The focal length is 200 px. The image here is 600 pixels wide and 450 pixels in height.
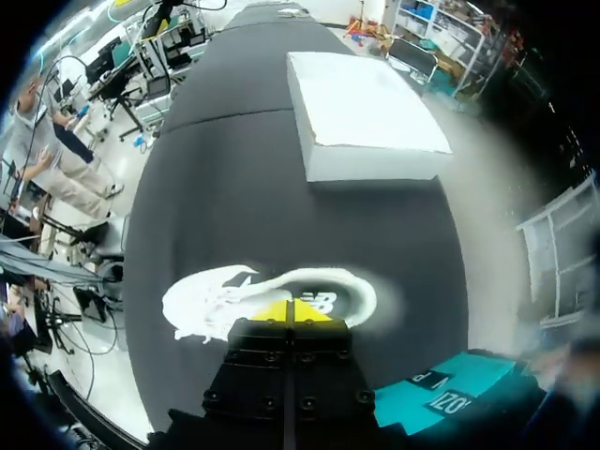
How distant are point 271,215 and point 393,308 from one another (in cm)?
25.8

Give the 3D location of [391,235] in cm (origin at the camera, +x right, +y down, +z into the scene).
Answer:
(17.1, 1.5, 31.7)

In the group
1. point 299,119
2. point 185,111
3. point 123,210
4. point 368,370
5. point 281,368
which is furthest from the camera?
point 123,210

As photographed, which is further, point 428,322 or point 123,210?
point 123,210

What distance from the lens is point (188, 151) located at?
0.378m

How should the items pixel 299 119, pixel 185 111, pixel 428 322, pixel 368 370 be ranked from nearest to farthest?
pixel 368 370
pixel 428 322
pixel 299 119
pixel 185 111

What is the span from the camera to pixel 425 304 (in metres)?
0.277

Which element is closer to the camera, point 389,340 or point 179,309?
point 179,309

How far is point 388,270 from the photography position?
0.978ft

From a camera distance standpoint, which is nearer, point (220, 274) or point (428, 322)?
point (220, 274)

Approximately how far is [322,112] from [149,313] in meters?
0.458

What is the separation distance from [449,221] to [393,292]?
0.211m

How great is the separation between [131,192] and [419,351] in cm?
191.2

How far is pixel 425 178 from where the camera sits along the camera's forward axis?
356 mm

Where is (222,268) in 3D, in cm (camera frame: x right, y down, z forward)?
(-11.2, 6.5, 29.4)

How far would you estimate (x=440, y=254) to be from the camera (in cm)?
30.6

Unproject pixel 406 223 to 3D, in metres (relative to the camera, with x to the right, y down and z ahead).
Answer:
(0.209, -0.007, 0.325)

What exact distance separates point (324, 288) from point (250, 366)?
19.3cm

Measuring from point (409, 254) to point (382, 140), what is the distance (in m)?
0.200

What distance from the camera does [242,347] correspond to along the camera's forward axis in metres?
0.071

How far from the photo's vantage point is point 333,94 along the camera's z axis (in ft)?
0.982

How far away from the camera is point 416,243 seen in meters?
0.313

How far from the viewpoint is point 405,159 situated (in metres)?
0.292
